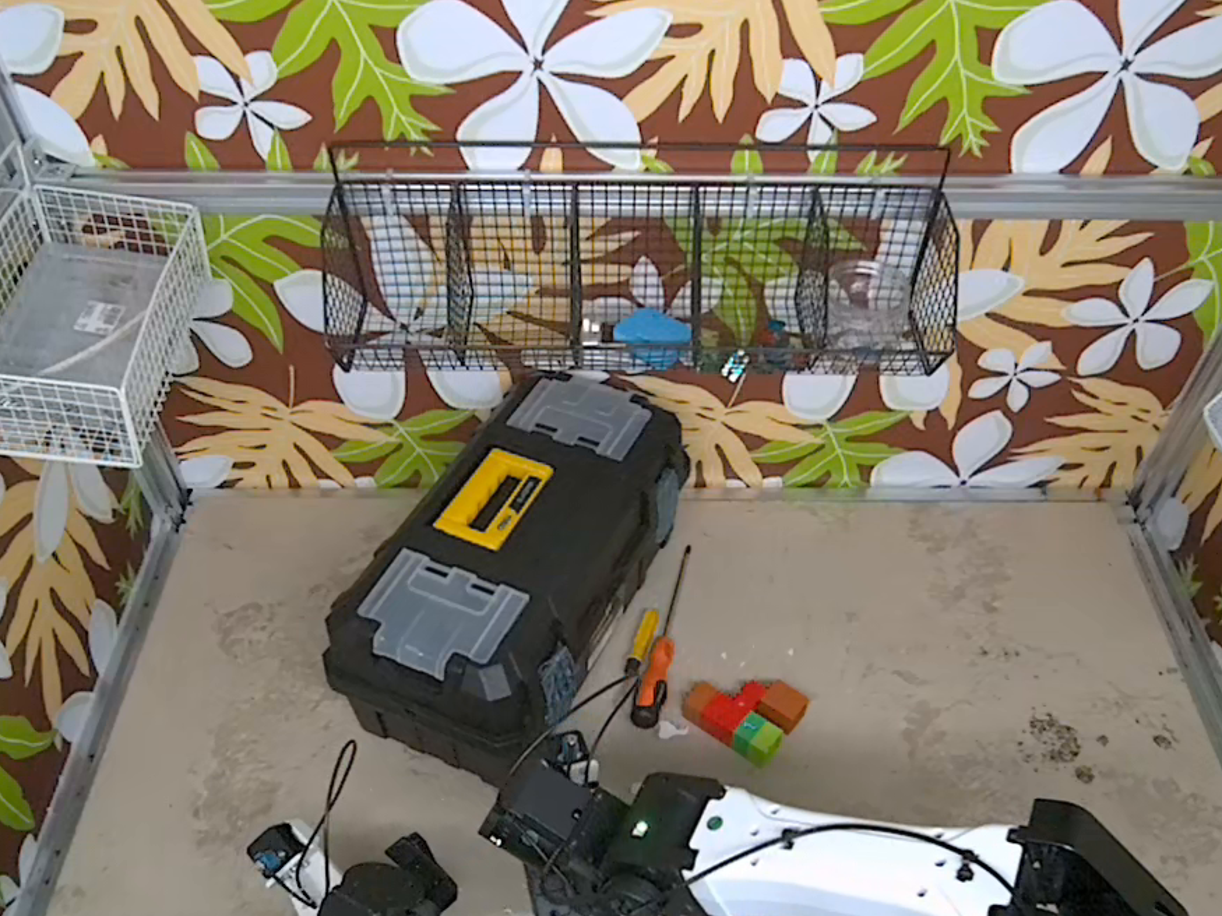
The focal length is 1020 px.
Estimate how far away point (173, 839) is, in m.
0.959
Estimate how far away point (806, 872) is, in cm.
55.8
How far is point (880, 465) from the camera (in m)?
1.247
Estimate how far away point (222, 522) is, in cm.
123.3
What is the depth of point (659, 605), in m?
1.127
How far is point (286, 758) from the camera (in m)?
1.019
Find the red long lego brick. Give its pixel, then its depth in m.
(725, 712), 1.024 m
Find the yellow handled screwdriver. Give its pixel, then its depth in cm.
(647, 629), 109.2 cm
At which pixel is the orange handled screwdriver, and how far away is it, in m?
(657, 668), 1.057 m
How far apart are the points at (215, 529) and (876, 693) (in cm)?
78.0
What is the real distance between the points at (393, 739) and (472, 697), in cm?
18.9
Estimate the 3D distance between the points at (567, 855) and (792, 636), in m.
0.521
